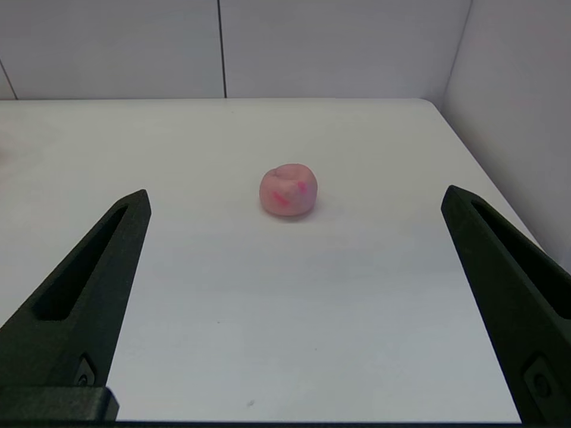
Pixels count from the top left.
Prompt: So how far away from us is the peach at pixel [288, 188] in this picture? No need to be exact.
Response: 39 centimetres or so.

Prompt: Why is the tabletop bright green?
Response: The tabletop isn't green, it's white.

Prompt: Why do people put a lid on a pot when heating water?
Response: A lid traps heat so the water boils faster.

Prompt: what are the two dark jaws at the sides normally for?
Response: gripping and picking up objects

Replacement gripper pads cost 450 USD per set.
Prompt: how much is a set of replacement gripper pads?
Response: A set of replacement gripper pads costs 450 USD.

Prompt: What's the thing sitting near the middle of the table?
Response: a round pink object, maybe a toy peach

